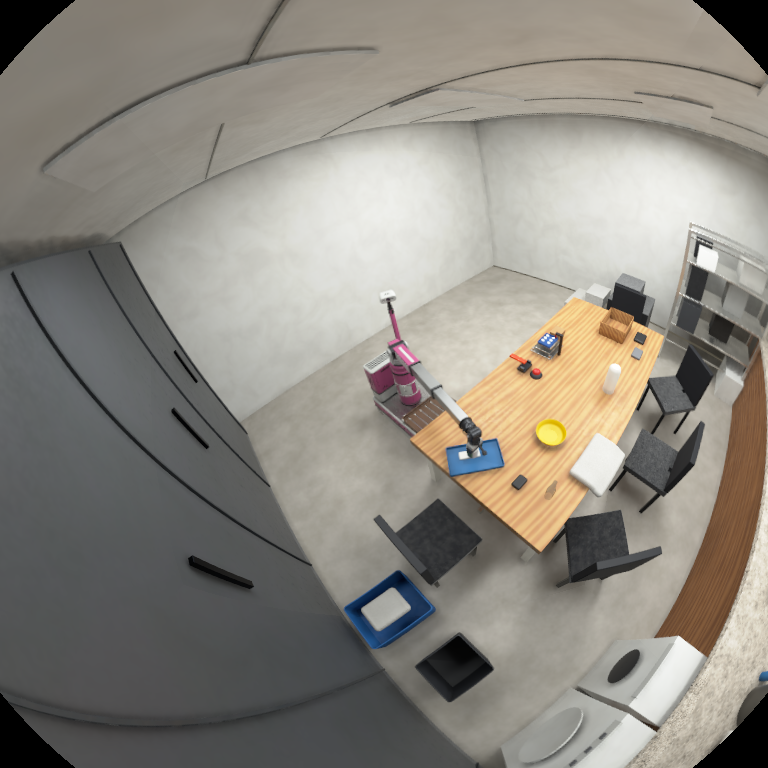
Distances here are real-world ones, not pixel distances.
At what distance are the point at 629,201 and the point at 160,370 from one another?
565.0 cm

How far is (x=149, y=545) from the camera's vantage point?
2.176ft

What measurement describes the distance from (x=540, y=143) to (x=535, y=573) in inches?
214.72

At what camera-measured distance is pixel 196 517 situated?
43.59 inches

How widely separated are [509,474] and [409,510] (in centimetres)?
109.6

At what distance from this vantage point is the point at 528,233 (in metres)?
4.404

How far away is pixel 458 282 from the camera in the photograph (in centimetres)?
519.8

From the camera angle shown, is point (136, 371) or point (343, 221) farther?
point (343, 221)

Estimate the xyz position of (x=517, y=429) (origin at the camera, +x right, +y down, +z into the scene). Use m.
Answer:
(0.930, 0.317, 1.911)

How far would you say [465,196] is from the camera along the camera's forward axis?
14.211 feet

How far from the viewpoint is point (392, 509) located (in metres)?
2.502

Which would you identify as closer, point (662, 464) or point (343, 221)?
point (662, 464)

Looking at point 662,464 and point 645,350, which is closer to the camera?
point 662,464

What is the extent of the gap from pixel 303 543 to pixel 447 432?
1.692 m

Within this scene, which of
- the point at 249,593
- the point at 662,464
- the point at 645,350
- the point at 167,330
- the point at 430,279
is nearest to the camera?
the point at 249,593

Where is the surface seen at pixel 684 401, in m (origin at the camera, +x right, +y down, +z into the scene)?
(2.913, 0.170, 1.818)

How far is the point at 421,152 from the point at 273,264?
9.147 feet

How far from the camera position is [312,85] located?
839 mm

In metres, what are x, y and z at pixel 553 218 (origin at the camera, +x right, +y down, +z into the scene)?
(2.789, -2.723, 3.803)

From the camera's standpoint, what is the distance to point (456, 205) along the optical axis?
432.5 cm

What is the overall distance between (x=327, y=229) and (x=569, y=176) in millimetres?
3708

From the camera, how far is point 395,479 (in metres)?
2.724

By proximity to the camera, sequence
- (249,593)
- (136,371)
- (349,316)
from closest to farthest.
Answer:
(249,593) < (136,371) < (349,316)
